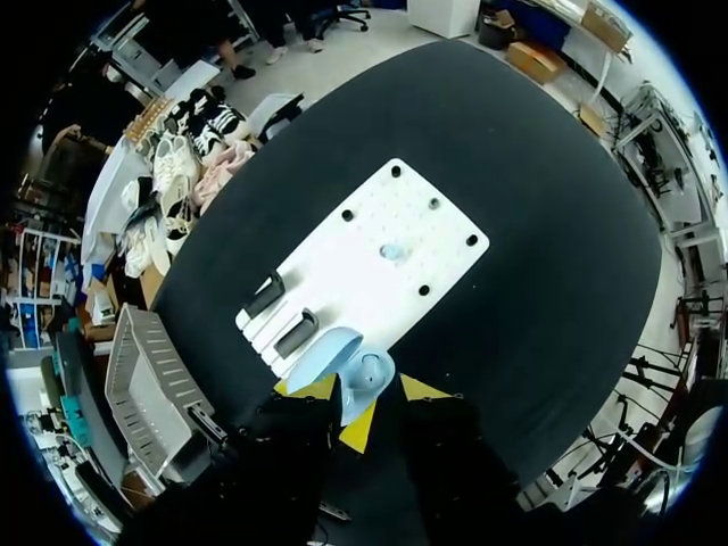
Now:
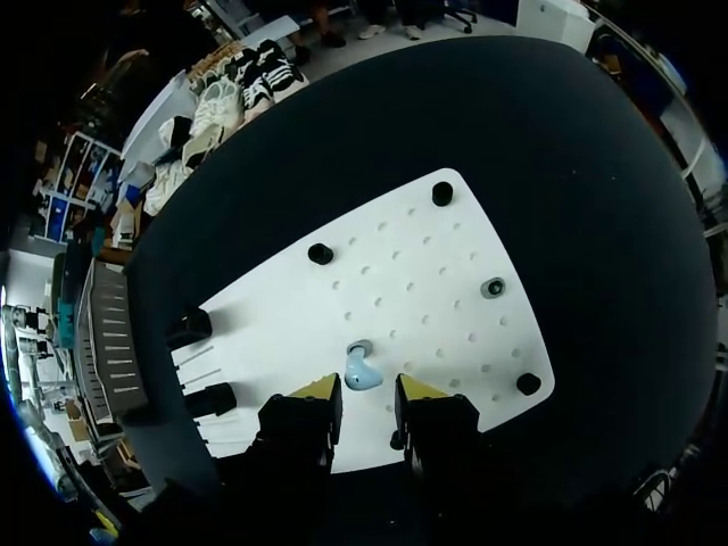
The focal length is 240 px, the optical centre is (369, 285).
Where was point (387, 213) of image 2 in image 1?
[373, 187]
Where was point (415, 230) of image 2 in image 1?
[389, 191]
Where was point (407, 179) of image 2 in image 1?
[375, 169]
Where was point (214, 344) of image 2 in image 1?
[287, 298]
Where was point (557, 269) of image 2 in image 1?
[464, 187]
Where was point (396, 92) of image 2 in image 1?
[350, 122]
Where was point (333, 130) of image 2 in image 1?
[322, 153]
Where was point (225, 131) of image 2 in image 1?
[190, 179]
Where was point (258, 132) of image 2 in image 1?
[265, 164]
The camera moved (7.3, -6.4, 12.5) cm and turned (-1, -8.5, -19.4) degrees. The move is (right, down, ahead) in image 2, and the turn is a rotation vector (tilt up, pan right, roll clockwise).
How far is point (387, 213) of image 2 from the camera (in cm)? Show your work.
In image 1: (373, 187)
Lens distortion: small
Corrected for the turn = (373, 187) rotated by (1, 8.5, 19.4) degrees = (443, 193)
Disparity in x = 443 - 387 = 56 px
Pixels from centre = 443 - 369 = 74 px
Depth = (focal length · move right - pixels from centre · move ahead) / disparity = (240 · 7.3 - 74 · 12.5) / 56 = (1752 - 925) / 56 = 827 / 56 = 14.8 cm
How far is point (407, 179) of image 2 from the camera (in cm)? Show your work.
In image 1: (375, 169)
Lens distortion: too large to triangulate
Depth by eye ≈ 14.8 cm
